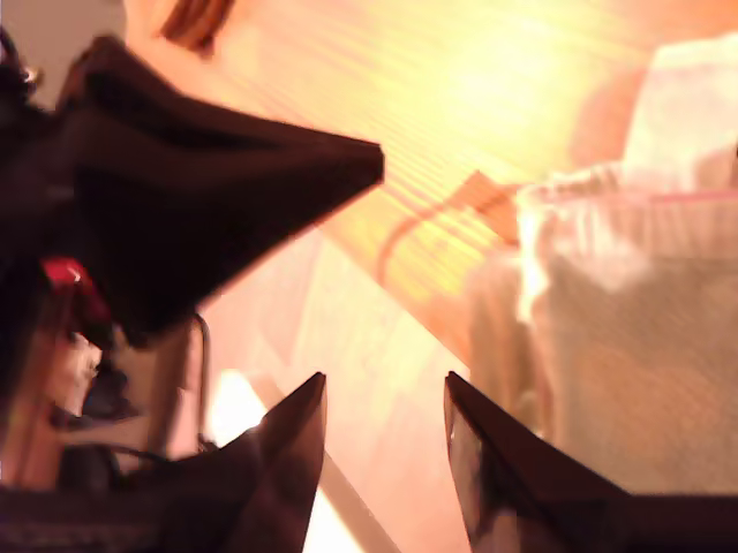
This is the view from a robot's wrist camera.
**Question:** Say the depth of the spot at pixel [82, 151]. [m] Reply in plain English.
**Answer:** The distance between the lens and the spot at pixel [82, 151] is 0.113 meters.

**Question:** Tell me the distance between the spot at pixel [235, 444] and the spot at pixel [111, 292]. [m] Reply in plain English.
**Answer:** The straight-line distance between the spot at pixel [235, 444] and the spot at pixel [111, 292] is 0.055 meters.

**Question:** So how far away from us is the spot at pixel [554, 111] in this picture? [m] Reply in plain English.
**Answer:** As far as I can tell, the spot at pixel [554, 111] is 0.191 meters from the camera.

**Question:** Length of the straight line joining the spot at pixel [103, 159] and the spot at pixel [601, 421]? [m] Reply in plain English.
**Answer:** The vector from the spot at pixel [103, 159] to the spot at pixel [601, 421] has a length of 0.142 meters.

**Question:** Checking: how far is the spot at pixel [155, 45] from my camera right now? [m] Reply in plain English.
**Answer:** The picture puts the spot at pixel [155, 45] at a depth of 0.479 meters.

